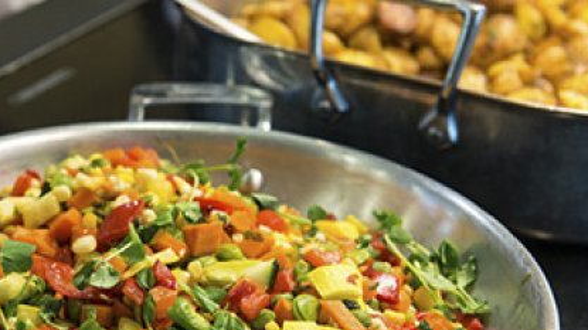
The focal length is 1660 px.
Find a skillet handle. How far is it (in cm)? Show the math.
Position in the image: (201, 98)
Edges: (129, 95), (271, 104)
Apparent size = sqrt((271 - 129)**2 + (104 - 95)**2) = 142 px
True size ~ 8.3 cm
Distance = focal length * true size / apparent size = 1660 * 8.3 / 142 = 97.0 cm
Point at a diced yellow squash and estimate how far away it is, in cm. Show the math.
Position in the image: (337, 281)
Edges: (308, 275), (362, 286)
Apparent size = sqrt((362 - 308)**2 + (286 - 275)**2) = 55 px
True size ~ 2.5 cm
Distance = focal length * true size / apparent size = 1660 * 2.5 / 55 = 75.5 cm
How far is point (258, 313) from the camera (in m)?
0.729
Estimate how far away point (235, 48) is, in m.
0.992
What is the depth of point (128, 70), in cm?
118.8
